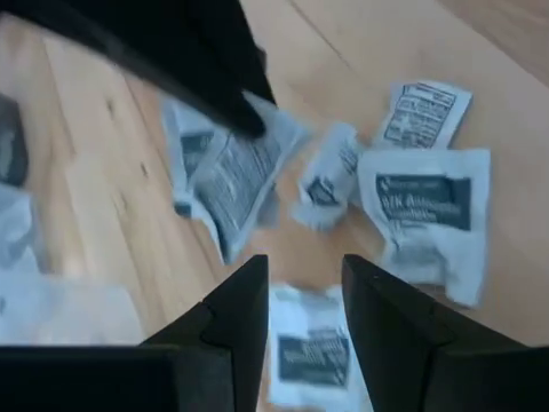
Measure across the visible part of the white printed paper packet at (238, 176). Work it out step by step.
Real size: about 2.4 cm
Opposite edges: (206, 155), (272, 199)
Size in the image = sqrt((272 - 206)^2 + (199 - 155)^2) = 79 px
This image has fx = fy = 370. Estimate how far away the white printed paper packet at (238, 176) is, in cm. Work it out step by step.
Depth = focal length * real size / size in the image = 370 * 2.4 / 79 = 11.2 cm
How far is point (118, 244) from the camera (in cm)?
25.3
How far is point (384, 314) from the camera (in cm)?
7.6
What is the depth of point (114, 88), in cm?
29.2
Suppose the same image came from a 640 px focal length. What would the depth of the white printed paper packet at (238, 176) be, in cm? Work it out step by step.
Depth = focal length * real size / size in the image = 640 * 2.4 / 79 = 19.4 cm
